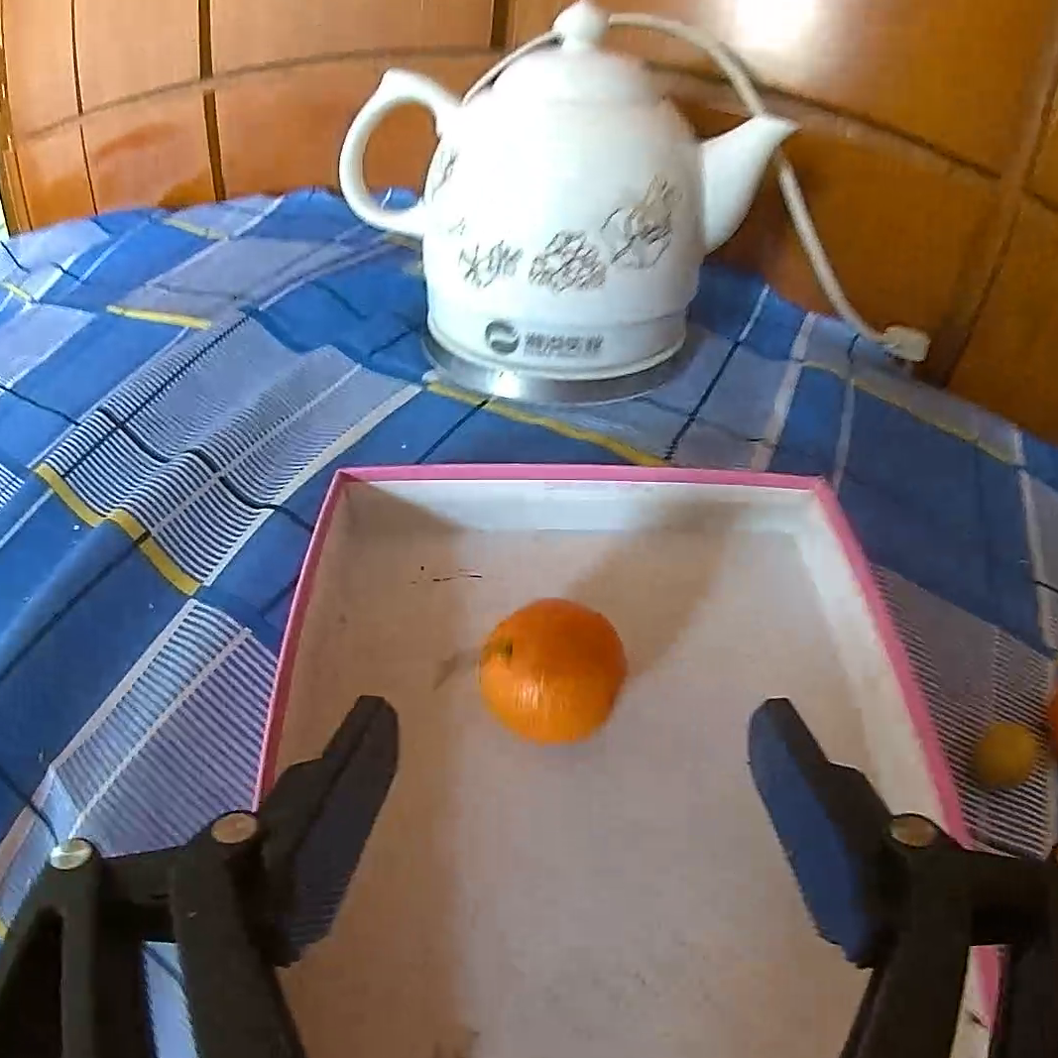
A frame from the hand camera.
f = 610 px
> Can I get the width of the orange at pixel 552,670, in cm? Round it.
about 4 cm
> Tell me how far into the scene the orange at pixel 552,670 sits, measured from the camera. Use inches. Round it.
about 6 in
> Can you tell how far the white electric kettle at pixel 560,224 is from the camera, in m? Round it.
about 0.24 m
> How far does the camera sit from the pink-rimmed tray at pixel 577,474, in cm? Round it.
about 22 cm
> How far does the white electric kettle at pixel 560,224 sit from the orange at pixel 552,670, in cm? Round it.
about 19 cm
